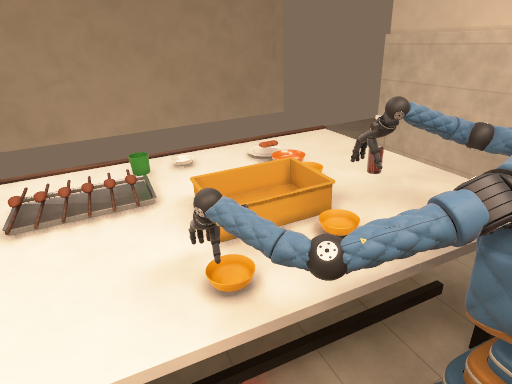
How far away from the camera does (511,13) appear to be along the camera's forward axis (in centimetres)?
254.1

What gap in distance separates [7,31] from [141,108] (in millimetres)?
1977

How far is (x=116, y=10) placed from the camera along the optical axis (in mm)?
5074

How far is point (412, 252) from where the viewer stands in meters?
0.66

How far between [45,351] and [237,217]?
1.793 ft

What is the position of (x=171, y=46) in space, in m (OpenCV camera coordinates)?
(-1.376, -2.369, 5.559)

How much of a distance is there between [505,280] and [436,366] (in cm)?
106.5

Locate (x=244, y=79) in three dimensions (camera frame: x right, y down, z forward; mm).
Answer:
(-211, -2065, 6264)

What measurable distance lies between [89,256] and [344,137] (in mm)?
1702

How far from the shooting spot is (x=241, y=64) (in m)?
6.14

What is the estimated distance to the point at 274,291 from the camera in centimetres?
93.3

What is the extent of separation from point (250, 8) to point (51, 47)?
3.19m

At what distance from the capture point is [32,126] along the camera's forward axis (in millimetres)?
5163

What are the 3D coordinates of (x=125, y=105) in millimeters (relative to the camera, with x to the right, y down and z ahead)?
(-2138, -1417, 5593)

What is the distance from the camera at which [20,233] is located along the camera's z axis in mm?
1295

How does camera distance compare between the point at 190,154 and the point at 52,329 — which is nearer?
the point at 52,329

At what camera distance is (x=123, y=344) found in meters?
0.79

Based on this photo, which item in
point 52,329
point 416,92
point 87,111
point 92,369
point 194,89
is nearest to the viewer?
point 92,369

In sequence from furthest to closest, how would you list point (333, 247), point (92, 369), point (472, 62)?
point (472, 62)
point (92, 369)
point (333, 247)

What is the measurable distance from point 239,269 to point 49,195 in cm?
107.0

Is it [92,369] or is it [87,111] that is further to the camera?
[87,111]

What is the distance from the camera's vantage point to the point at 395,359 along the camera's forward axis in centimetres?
158.7
